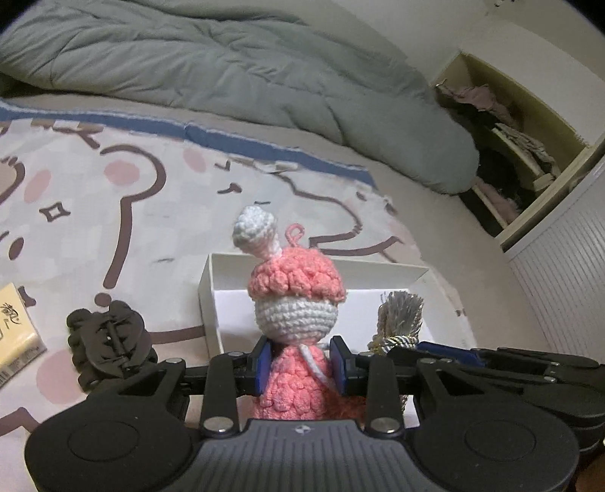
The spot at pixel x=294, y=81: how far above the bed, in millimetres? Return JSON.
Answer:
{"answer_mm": 87}
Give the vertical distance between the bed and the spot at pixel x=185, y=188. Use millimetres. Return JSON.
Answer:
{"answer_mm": 0}
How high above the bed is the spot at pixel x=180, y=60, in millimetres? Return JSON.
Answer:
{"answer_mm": 65}
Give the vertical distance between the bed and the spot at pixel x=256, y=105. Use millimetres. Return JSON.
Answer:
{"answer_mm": 18}
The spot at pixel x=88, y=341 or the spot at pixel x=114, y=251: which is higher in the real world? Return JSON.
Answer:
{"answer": "spot at pixel x=88, y=341"}
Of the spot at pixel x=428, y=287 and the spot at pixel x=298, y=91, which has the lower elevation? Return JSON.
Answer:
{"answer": "spot at pixel x=428, y=287"}
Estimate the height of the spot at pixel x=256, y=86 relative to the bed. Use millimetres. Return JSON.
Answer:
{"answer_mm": 52}
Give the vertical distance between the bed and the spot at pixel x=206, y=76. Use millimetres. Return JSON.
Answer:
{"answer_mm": 45}
